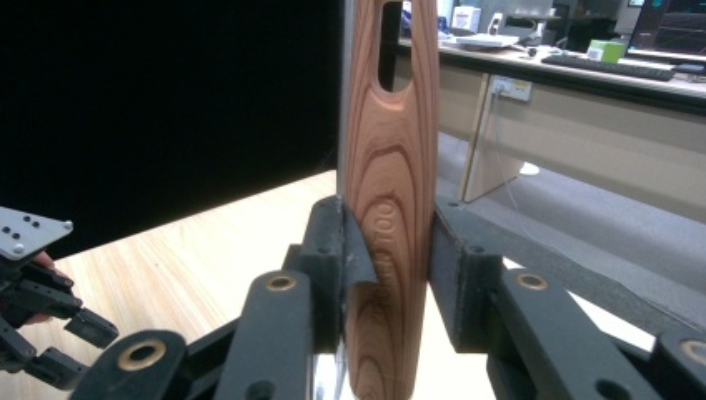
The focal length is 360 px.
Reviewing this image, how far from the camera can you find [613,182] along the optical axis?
1445 mm

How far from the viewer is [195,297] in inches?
17.47

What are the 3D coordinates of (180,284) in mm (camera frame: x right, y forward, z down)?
(-219, 461, 108)

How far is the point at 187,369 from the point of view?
0.059 m

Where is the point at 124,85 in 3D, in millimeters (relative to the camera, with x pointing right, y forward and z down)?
(-581, 914, -289)

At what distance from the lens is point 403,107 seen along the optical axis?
0.275 feet

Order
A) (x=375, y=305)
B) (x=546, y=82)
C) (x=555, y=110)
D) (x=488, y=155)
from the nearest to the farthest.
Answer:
(x=375, y=305), (x=546, y=82), (x=555, y=110), (x=488, y=155)

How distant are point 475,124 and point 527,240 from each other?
62.1 centimetres

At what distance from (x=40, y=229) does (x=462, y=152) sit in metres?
2.565

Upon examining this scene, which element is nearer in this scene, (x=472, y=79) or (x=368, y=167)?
(x=368, y=167)

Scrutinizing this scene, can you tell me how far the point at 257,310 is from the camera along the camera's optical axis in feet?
0.203

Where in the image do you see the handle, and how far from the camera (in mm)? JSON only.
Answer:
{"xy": [395, 167], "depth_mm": 87}

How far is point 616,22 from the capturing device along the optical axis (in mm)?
4412

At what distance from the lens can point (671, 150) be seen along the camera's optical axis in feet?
4.180

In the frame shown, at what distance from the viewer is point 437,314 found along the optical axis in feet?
1.428

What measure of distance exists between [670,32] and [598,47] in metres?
0.244

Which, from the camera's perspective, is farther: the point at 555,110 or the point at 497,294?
the point at 555,110
